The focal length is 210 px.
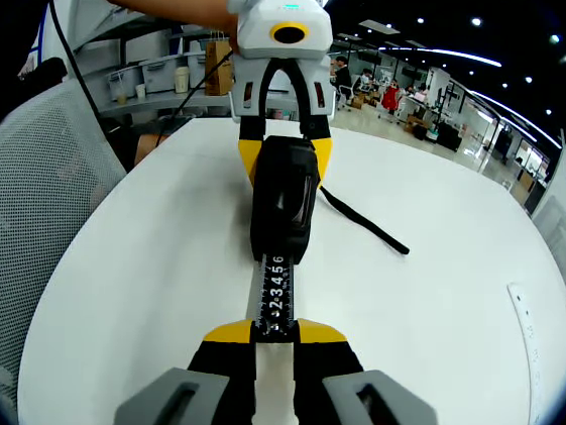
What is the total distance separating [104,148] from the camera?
0.223 m

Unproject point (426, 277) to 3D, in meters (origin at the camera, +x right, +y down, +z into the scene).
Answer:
(0.152, 0.066, 0.180)

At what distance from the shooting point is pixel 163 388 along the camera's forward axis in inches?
1.63

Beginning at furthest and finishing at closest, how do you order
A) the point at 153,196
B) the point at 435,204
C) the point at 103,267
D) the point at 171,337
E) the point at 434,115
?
the point at 434,115
the point at 435,204
the point at 153,196
the point at 103,267
the point at 171,337

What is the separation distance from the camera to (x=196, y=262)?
0.168m

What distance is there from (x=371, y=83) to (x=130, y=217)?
5.404 metres

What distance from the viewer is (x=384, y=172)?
0.349 m

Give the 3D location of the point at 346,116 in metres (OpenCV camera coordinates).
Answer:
(1.173, -1.770, 3.520)

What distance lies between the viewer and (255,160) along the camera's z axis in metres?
0.183

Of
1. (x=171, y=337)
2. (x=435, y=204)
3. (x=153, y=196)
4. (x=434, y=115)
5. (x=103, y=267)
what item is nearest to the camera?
(x=171, y=337)

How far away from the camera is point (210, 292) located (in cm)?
15.0

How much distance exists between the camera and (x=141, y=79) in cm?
95.1

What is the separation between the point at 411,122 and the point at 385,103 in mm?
768

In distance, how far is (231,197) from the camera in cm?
24.2

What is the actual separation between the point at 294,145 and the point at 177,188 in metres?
0.171

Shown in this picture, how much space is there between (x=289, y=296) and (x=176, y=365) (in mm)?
93

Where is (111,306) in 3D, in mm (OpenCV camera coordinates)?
(-140, 75, 119)

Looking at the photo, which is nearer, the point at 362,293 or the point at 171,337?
the point at 171,337

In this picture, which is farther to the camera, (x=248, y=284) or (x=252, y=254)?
(x=252, y=254)

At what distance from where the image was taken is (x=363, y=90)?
4083 millimetres

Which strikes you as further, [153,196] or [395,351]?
[153,196]

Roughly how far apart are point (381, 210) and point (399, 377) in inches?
7.91

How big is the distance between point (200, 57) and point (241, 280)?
3.908 ft
